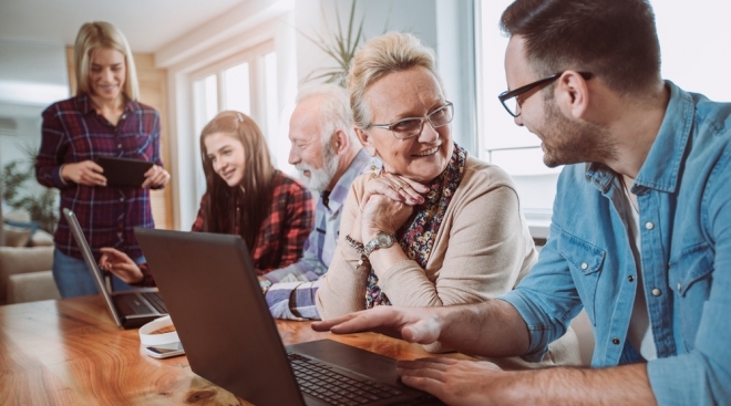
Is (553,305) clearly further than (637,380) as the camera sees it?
Yes

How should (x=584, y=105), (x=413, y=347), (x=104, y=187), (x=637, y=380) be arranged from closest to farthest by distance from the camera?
(x=637, y=380)
(x=584, y=105)
(x=413, y=347)
(x=104, y=187)

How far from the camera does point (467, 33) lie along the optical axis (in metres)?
2.92

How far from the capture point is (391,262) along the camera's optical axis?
4.84ft

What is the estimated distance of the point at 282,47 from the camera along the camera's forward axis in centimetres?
388

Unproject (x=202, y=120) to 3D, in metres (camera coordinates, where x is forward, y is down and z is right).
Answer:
(4.07, -0.52, -1.02)

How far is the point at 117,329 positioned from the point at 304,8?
8.31 ft

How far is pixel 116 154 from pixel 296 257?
4.98 feet

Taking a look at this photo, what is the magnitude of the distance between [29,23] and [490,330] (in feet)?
11.1

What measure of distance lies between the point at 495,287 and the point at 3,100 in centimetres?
320

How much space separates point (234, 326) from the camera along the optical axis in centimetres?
82

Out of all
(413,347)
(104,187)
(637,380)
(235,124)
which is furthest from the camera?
(104,187)

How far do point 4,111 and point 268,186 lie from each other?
183 centimetres

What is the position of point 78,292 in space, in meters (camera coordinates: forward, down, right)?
(3.29, 0.45, -1.45)

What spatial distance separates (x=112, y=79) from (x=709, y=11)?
9.08 feet

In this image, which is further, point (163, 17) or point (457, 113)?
point (163, 17)

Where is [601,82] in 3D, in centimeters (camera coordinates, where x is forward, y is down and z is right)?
(101, -19, 36)

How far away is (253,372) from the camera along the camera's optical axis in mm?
834

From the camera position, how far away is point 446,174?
1553 millimetres

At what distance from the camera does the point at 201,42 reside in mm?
3889

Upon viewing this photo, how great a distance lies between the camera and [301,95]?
2.42m

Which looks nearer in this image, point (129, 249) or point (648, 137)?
point (648, 137)

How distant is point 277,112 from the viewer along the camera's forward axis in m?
4.04
